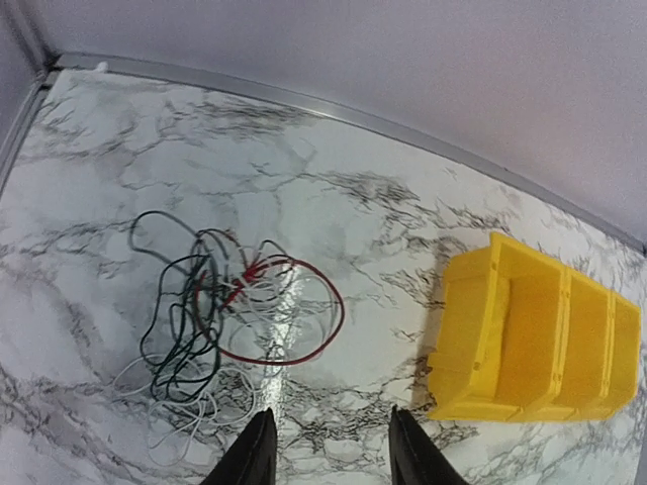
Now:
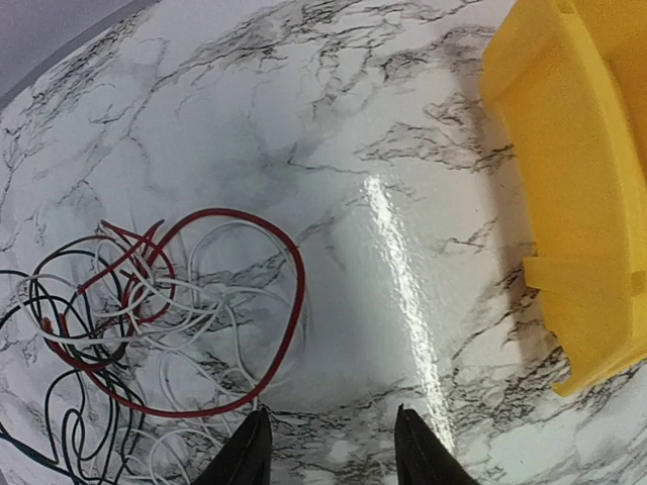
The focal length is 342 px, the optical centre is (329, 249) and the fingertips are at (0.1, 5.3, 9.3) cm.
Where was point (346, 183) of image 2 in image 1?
[371, 285]
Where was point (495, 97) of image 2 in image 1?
[449, 280]
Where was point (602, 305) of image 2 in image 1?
[459, 374]
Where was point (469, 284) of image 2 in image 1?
[401, 354]
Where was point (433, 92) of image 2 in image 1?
[423, 263]
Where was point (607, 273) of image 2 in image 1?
[465, 360]
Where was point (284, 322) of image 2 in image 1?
[317, 335]
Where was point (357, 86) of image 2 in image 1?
[394, 244]
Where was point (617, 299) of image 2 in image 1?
[466, 371]
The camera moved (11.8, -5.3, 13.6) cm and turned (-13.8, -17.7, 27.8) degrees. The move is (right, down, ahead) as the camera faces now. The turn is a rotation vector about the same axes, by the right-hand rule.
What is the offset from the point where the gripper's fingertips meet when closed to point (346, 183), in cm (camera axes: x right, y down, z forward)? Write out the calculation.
In image 1: (371, 285)
Lens distortion: small
With the camera's turn undone = (371, 285) rotated by (13.8, 17.7, -27.8) degrees = (476, 150)
Shift in x = 476 - 346 = 130 px
Pixels from centre = 476 - 329 = 147 px
Depth = (focal length × move right - pixels from centre × move ahead) / shift = (342 × 11.8 - 147 × 13.6) / 130 = (4035.6 - 1999.2) / 130 = 2036.4 / 130 = 15.7 cm
Right of the camera = (x - centre x) × depth / focal length = (346 - 329) × 15.7 / 342 = 0.8 cm
Down from the camera = (y - centre y) × depth / focal length = (183 - 249) × 15.7 / 342 = -3.0 cm
From the fingertips = (right, down, depth) - fingertips = (0.8, -3.0, 15.7) - (0.1, 5.3, 9.3) = (0.7, -8.3, 6.4) cm
Between the fingers? no
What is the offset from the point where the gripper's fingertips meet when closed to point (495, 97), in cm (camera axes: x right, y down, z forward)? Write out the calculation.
In image 1: (449, 280)
Lens distortion: too large to triangulate
Estimated depth ≈ 14.0 cm
Right of the camera ≈ 8.0 cm
Down from the camera ≈ -7.3 cm
From the fingertips = (right, down, depth) - fingertips = (8.0, -7.3, 14.0) - (0.1, 5.3, 9.3) = (7.9, -12.6, 4.7) cm
Between the fingers? no
